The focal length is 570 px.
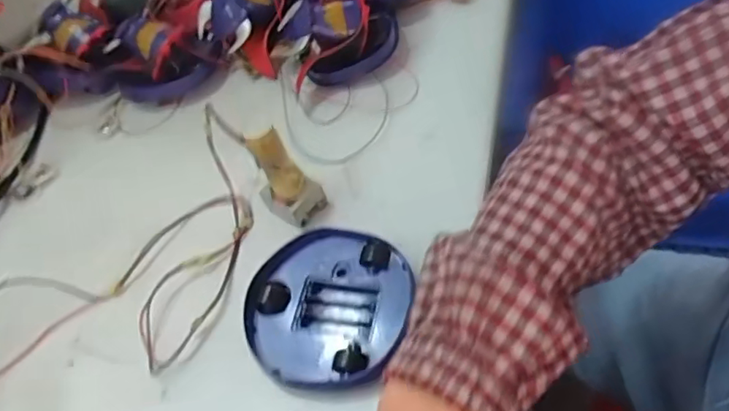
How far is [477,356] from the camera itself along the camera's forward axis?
26.0 cm

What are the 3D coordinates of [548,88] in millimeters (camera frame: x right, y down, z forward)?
(316, -201, 930)

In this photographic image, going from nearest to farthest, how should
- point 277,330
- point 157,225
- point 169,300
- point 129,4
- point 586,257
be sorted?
point 586,257
point 277,330
point 169,300
point 157,225
point 129,4

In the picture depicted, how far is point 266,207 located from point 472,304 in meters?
0.250

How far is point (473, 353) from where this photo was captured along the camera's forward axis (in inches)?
10.30

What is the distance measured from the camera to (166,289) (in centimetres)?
44.4

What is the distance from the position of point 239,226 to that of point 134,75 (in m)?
0.213

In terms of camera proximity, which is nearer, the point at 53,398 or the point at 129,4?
the point at 53,398

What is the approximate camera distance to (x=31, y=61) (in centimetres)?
59.1

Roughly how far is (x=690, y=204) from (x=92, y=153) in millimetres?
526

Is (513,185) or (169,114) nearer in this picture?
(513,185)

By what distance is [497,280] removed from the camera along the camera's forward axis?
10.59 inches

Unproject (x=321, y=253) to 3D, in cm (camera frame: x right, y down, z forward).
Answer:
(-2.8, 3.3, 41.0)

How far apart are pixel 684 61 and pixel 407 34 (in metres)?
0.343

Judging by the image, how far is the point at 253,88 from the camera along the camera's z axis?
1.916 ft

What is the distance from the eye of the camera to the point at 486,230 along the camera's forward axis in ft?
0.985

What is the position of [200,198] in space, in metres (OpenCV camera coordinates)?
(-0.138, -0.007, 0.509)

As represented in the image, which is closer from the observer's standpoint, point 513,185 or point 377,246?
point 513,185

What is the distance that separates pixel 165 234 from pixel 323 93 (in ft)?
0.626

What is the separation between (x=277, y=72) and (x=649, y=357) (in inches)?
17.97

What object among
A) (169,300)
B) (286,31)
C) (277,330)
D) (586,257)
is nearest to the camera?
(586,257)

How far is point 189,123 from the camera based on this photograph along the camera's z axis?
561 mm

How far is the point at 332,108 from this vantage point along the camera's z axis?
0.542m
